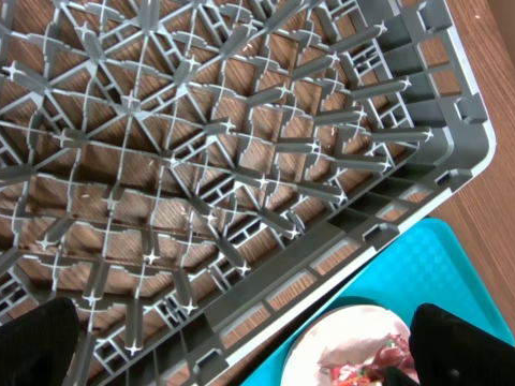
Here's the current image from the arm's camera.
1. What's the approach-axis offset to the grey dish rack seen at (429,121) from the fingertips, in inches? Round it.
12 inches
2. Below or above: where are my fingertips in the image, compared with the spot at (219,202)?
below
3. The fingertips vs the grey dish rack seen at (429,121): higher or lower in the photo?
lower
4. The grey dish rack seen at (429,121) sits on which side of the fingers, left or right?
right
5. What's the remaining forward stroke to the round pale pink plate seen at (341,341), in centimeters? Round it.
22 centimeters
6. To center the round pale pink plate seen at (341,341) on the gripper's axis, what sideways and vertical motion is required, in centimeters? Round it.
11 centimeters right / 26 centimeters down
